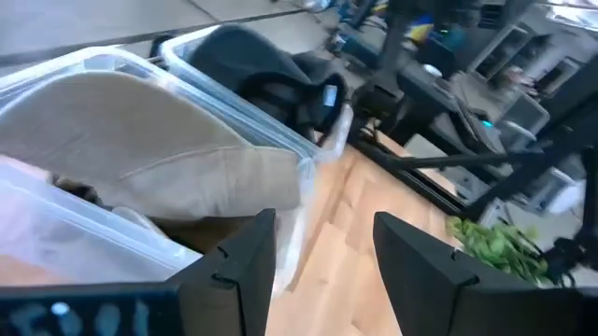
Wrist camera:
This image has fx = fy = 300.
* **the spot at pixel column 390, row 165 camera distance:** 69.5cm.
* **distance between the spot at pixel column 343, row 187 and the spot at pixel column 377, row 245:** 48.0cm.
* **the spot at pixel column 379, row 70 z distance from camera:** 63.6cm.
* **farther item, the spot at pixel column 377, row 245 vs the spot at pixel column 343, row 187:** The spot at pixel column 343, row 187.
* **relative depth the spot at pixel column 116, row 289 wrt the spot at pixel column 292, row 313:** -32.6cm.
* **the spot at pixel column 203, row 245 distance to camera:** 32.4cm.
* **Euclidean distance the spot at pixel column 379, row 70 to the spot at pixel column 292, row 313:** 50.3cm.
